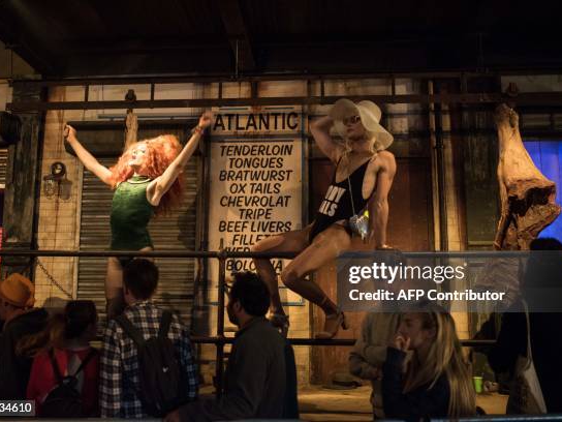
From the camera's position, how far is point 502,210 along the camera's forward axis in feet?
17.4

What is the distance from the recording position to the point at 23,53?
655 centimetres

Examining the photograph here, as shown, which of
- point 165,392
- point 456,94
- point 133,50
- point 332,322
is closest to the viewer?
point 165,392

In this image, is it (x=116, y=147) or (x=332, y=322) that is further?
(x=116, y=147)

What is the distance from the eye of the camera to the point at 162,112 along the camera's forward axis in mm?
6880

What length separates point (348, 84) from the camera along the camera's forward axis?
680cm

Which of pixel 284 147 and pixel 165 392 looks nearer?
pixel 165 392

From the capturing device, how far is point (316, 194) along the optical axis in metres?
6.74

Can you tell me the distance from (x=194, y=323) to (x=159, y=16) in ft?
12.2

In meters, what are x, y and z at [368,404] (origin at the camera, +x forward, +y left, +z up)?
(4.78, -0.79, -1.76)

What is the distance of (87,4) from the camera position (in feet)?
19.8

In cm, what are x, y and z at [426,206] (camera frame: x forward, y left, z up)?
(662, -183, 6)

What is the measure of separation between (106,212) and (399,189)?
376cm

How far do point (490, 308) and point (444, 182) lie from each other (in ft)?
8.63

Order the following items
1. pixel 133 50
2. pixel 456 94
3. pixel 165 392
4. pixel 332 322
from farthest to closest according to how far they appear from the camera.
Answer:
pixel 133 50
pixel 456 94
pixel 332 322
pixel 165 392

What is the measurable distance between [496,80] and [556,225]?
1.95 m

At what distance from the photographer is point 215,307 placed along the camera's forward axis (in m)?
6.53

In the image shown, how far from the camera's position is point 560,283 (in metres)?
3.00

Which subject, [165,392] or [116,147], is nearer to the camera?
[165,392]

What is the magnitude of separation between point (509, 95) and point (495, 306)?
2590 mm

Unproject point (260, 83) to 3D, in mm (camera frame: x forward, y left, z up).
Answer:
(6855, 262, 1662)

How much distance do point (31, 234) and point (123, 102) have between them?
210 cm

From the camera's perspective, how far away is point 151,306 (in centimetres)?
276
